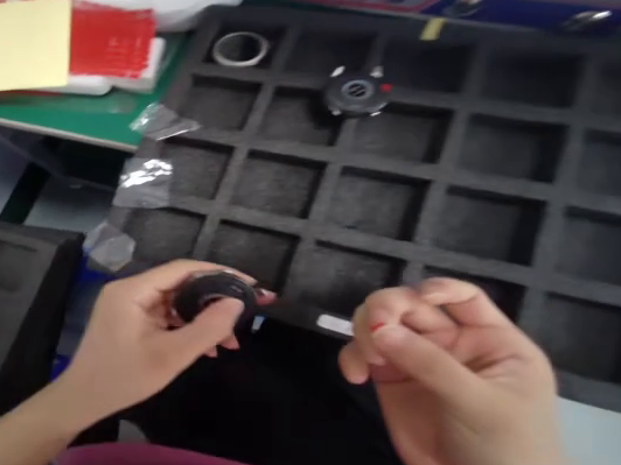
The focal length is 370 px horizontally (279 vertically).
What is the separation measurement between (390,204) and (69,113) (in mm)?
301

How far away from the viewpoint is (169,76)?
282 millimetres

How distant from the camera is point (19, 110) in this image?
0.280 metres

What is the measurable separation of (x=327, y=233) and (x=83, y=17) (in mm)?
316

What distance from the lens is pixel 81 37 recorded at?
261 millimetres

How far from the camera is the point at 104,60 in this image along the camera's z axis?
26.6cm

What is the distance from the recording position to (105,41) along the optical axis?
10.51 inches

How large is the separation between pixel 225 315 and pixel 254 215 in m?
0.105

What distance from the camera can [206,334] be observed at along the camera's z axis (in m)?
0.183

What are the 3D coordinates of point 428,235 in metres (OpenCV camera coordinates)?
(0.070, 0.001, 0.299)

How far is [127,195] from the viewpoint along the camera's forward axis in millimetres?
244

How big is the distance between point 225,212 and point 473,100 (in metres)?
0.198

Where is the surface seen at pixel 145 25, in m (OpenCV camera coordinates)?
(-0.128, -0.235, 0.276)

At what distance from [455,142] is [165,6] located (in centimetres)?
26.6

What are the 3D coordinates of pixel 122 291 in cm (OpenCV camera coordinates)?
(-9.4, 4.4, 18.3)

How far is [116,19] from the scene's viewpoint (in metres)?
0.269

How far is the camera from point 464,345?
0.223m

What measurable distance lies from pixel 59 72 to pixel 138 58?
7.2cm
